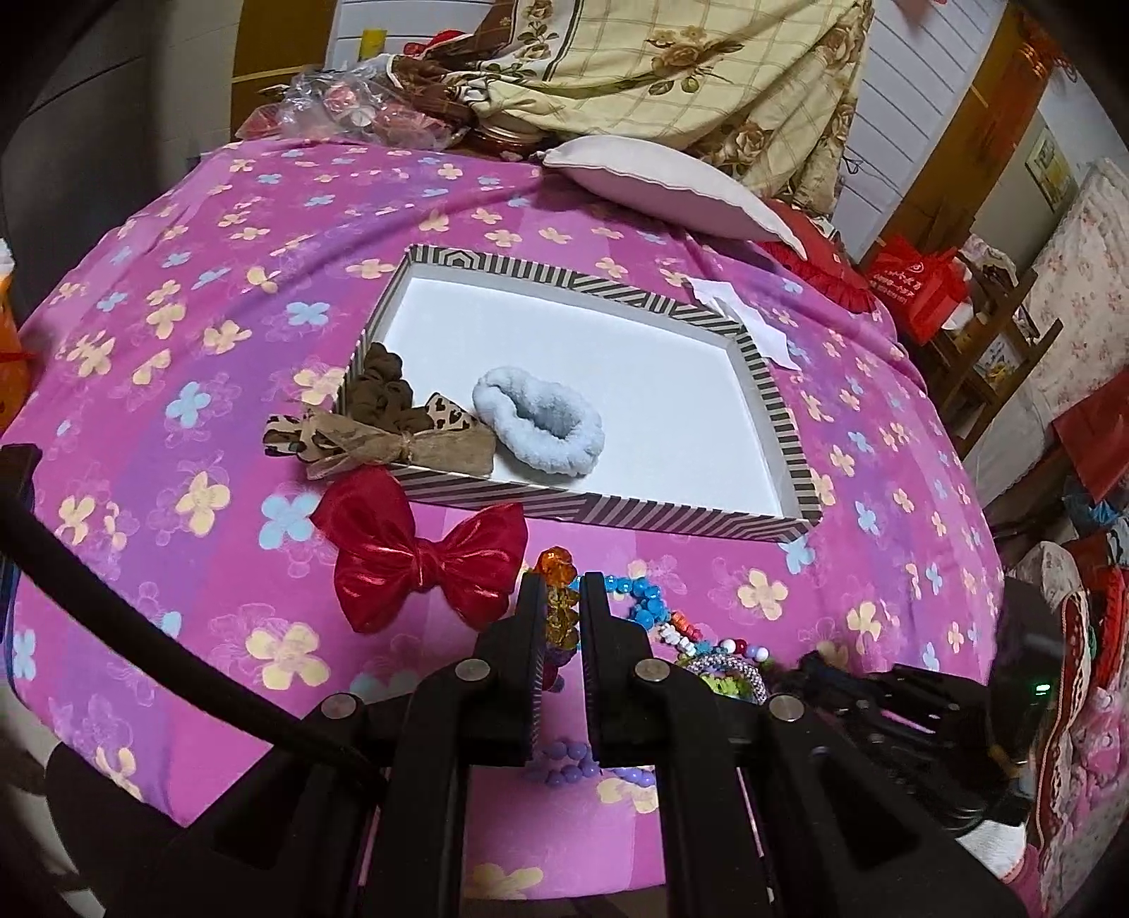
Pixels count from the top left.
Operator: Printing this photo line by line beginning at the top, would the shiny red bow near x=416, y=556 start printing earlier than the brown scrunchie near x=380, y=395?
Robot: no
Operator: If the robot was trying to centre the brown scrunchie near x=380, y=395, did its aim overshoot to the right?
Robot: yes
Operator: Sliding the brown scrunchie near x=380, y=395 straight sideways out of the frame, which way is the longer trip, left or right?
Robot: right
